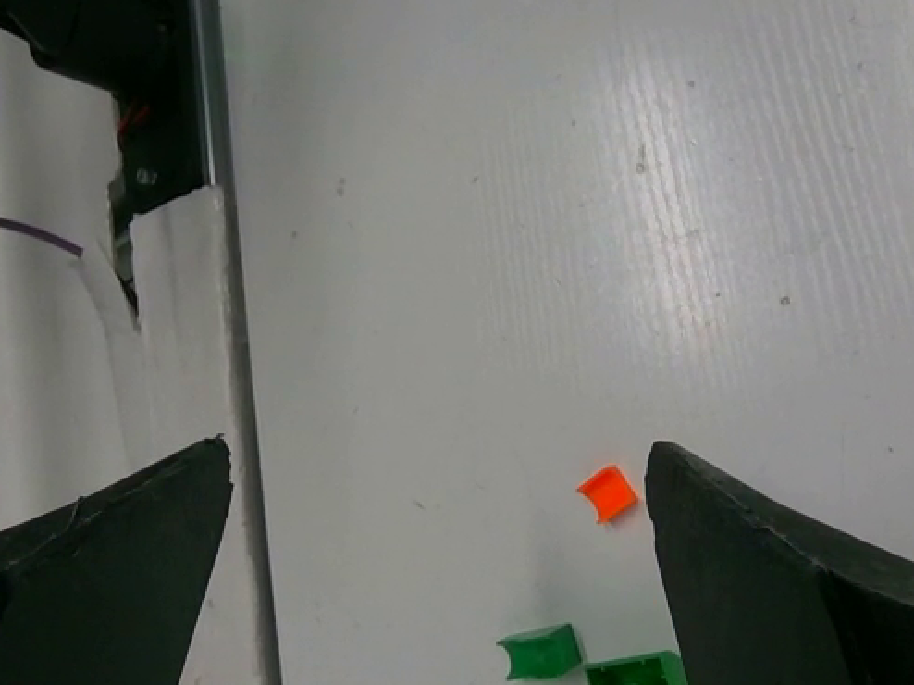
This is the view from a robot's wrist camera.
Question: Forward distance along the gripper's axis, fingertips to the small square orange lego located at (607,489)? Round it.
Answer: 6 centimetres.

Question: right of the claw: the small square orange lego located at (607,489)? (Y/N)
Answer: Y.

